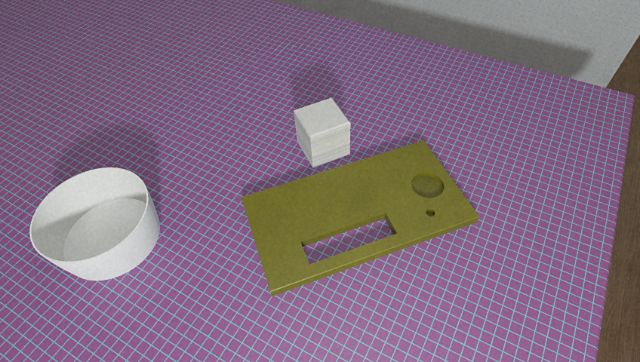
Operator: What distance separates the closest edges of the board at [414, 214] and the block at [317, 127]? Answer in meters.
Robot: approximately 0.015 metres
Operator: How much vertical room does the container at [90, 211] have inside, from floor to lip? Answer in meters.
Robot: approximately 0.042 metres
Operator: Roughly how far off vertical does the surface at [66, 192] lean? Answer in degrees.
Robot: approximately 5°
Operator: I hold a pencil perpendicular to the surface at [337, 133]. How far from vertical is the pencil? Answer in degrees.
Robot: approximately 90°
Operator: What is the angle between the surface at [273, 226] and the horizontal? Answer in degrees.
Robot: approximately 0°
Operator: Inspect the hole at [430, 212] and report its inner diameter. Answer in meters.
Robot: approximately 0.008 metres
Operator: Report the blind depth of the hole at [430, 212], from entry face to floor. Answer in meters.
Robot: approximately 0.006 metres
